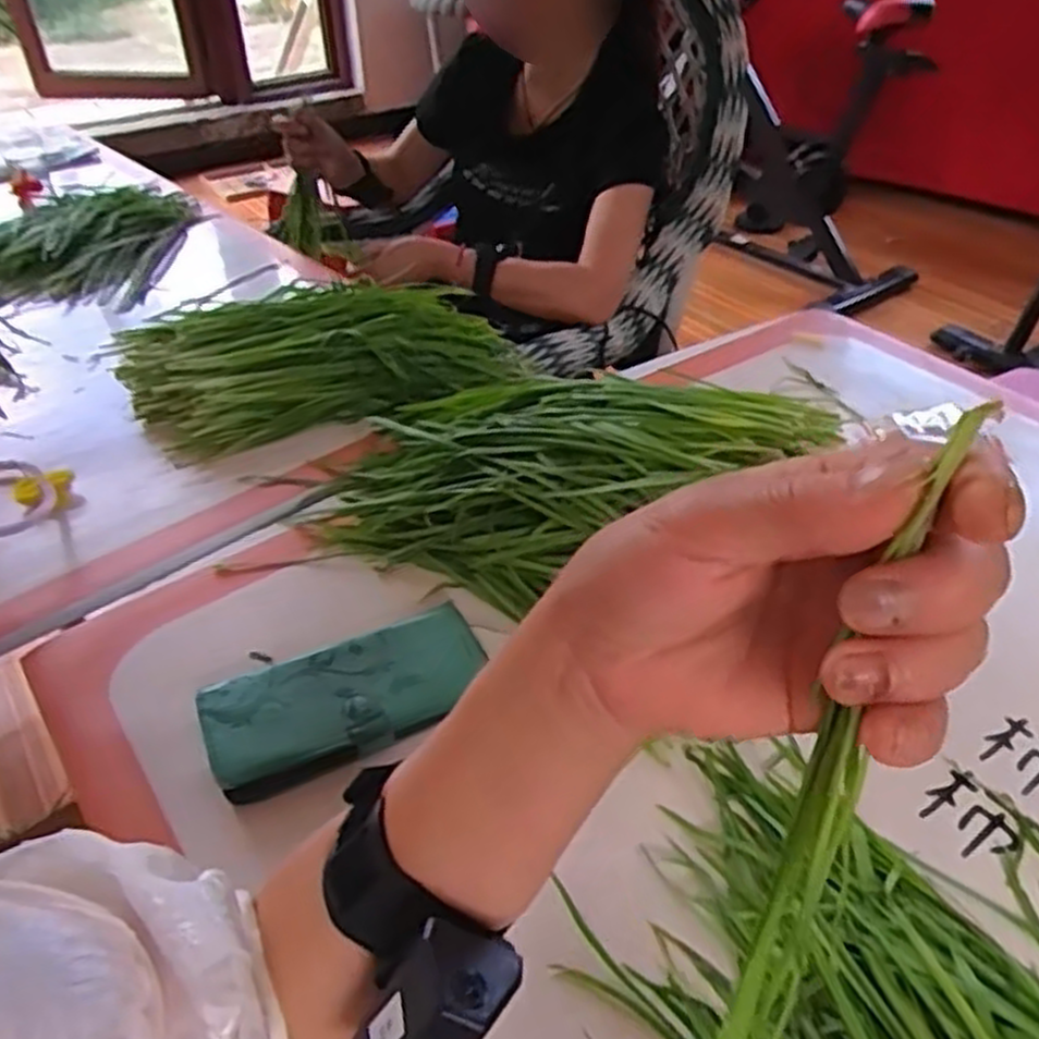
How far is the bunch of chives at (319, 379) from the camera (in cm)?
78.4
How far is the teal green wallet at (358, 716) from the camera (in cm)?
49.8
